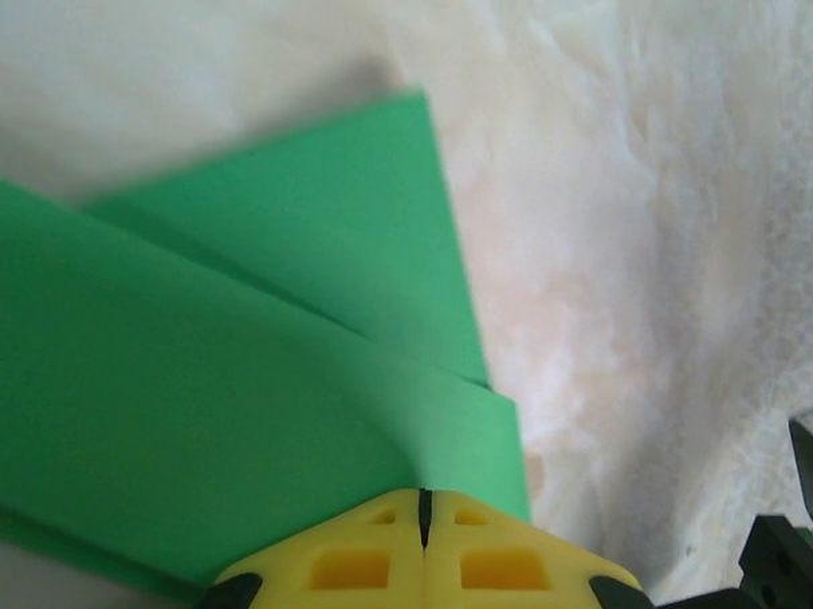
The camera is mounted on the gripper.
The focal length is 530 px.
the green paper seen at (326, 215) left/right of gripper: left
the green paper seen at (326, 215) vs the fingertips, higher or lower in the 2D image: higher
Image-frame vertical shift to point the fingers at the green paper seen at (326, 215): up
